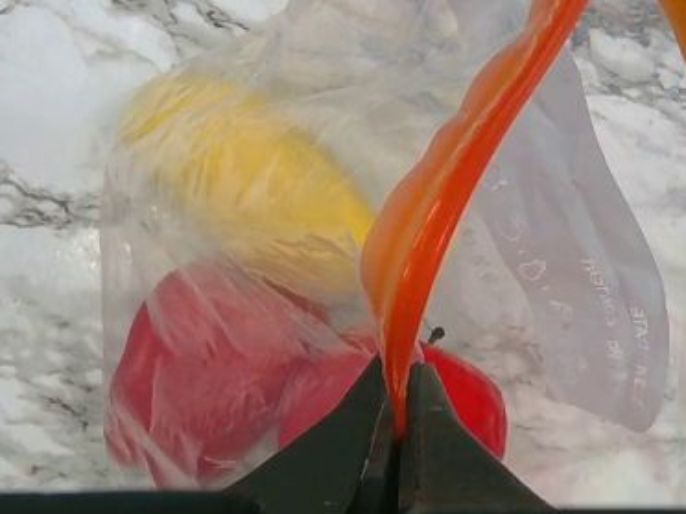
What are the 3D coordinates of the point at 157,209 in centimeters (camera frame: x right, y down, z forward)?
(-8.0, -2.1, 32.8)

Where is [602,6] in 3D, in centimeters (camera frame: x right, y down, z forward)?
(13.9, -13.5, 37.8)

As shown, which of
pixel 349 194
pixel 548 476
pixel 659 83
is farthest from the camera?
pixel 659 83

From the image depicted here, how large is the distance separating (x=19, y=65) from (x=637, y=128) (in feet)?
0.98

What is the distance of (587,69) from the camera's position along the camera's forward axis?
37.2 cm

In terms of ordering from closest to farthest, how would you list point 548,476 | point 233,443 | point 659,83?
1. point 233,443
2. point 548,476
3. point 659,83

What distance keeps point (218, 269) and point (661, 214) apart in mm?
228

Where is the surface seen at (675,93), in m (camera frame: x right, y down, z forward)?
(0.181, -0.090, 0.376)

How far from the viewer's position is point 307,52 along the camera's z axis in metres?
0.34

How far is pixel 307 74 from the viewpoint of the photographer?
0.34 meters

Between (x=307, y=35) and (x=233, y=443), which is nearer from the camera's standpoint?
(x=233, y=443)

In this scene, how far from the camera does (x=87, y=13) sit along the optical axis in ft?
1.13

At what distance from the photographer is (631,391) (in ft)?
1.14

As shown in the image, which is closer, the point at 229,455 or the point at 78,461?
the point at 229,455

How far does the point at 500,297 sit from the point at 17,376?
0.22 metres

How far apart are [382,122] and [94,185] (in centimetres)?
13.1

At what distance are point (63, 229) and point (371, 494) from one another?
0.28 m

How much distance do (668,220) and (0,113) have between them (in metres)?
0.32

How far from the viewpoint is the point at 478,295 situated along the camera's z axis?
1.141 ft

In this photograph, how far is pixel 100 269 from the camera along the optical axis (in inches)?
13.02

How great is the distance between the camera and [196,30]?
35.0 cm

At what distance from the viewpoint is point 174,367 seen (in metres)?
0.30

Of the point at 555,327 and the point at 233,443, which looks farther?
the point at 555,327
